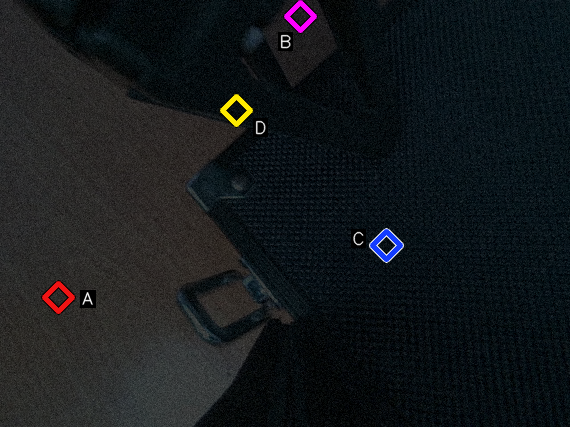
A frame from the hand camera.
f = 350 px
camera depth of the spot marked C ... 110 mm
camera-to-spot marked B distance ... 225 mm
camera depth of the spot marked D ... 79 mm
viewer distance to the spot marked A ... 203 mm
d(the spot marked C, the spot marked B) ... 181 mm
